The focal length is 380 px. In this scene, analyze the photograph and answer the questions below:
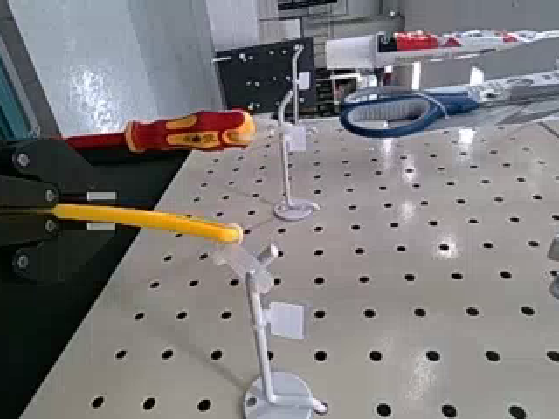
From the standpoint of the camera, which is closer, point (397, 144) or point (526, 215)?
point (526, 215)

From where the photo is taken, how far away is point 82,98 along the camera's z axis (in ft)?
6.305

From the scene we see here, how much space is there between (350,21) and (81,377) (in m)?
5.284

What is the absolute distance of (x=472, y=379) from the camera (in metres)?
0.183

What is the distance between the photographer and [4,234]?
0.306ft

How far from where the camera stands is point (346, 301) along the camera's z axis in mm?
233

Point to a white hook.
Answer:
(255,288)

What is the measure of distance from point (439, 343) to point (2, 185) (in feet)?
0.671

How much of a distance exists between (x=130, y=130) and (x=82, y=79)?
1.969 metres

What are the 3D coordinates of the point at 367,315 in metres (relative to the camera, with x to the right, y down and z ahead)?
(0.052, 0.063, 0.226)

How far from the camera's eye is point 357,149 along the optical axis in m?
0.416

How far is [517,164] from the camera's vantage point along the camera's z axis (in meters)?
0.350

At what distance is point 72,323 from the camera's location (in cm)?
26.1

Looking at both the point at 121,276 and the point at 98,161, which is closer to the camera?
the point at 121,276

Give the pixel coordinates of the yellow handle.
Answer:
[142, 220]

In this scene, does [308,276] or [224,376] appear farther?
[308,276]

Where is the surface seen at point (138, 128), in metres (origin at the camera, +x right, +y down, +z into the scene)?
(-0.110, -0.064, 0.293)

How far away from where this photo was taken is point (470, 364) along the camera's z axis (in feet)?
0.624

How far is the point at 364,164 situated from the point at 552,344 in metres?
0.226
